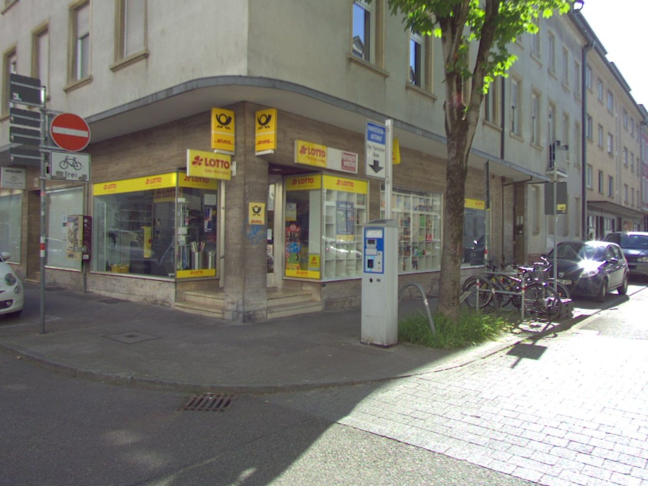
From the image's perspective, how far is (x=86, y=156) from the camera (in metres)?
7.57

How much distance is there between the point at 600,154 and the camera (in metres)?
30.0

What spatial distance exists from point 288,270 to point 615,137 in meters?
32.6

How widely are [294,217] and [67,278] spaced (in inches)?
250

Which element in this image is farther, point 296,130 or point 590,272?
point 590,272

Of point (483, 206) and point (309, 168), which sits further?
point (483, 206)

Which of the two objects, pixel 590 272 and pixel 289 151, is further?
pixel 590 272

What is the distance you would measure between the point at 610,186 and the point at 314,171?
3056 centimetres

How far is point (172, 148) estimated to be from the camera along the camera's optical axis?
9.19 metres

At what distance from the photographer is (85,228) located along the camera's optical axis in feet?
36.7

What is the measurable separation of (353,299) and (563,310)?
389 cm

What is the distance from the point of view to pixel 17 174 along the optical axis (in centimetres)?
1398

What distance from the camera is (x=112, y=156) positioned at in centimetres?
1073

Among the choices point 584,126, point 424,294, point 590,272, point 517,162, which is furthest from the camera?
point 584,126

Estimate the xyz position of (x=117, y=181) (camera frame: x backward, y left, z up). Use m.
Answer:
(-10.59, 4.55, 1.31)

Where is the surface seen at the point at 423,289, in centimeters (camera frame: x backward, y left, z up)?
(-691, -138, -63)

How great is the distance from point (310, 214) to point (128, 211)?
5.16 meters

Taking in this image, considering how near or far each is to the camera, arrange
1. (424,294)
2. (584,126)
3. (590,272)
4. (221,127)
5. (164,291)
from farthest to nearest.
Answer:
(584,126), (590,272), (164,291), (221,127), (424,294)

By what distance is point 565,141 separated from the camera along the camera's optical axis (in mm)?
24160

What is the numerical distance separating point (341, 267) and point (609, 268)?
7.56 metres

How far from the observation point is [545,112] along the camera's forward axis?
21.0m

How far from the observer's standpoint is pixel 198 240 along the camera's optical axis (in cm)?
996

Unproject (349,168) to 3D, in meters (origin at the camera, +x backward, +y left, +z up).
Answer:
(-9.93, -0.50, 1.47)
